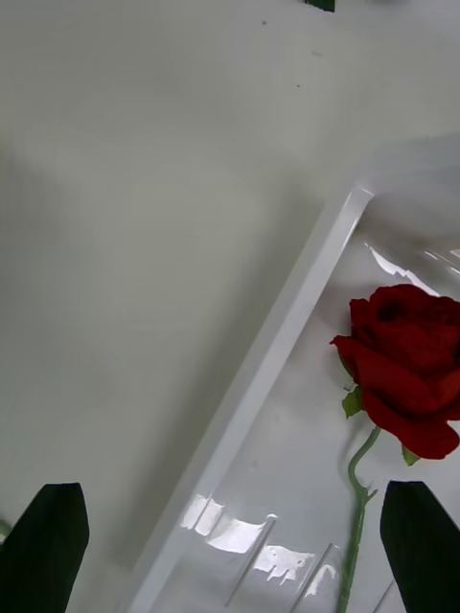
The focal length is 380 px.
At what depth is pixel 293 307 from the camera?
20.3 centimetres

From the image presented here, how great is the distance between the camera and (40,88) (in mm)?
207

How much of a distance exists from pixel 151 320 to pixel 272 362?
3.12 inches

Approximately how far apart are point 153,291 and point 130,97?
0.112 m

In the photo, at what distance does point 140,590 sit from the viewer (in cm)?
22.0

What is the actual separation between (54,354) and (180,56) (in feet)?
0.624

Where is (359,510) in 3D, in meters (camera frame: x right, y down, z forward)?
(0.096, 0.145, 0.265)

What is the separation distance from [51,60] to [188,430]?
0.232 m

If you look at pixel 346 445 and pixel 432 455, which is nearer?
pixel 432 455

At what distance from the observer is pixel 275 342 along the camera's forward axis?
20.4cm

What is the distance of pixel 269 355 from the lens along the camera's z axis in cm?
20.5

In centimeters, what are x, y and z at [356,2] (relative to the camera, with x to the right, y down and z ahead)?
(7.7, -17.9, 21.8)

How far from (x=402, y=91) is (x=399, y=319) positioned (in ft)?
0.467

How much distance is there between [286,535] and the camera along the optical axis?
26.2 centimetres

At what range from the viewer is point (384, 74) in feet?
0.741

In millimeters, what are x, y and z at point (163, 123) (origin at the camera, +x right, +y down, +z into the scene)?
(-36, -107, 217)

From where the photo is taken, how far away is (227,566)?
10.32 inches

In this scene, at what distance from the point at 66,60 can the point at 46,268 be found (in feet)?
0.382

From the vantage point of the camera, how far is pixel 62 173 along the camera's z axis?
0.215 metres
